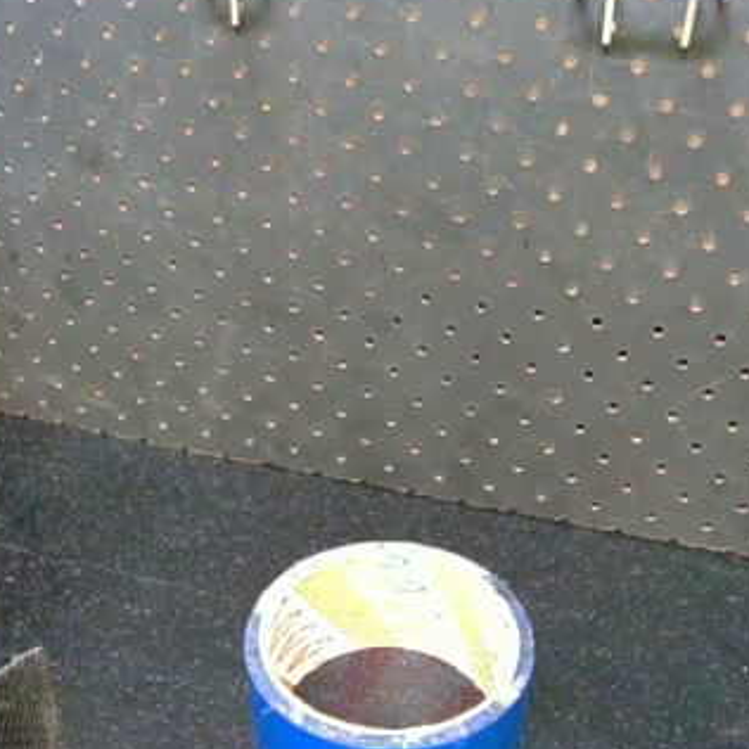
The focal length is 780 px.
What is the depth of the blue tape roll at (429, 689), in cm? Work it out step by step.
Physical size ≈ 8.5 cm
Endpoints: (252, 689), (529, 689)
Apparent size = 529 - 252 = 277 px
Depth = focal length × physical size / apparent size = 780 × 8.5 / 277 = 23.9 cm
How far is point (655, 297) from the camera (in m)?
0.33
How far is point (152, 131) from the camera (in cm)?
35.8
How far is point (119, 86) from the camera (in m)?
0.35
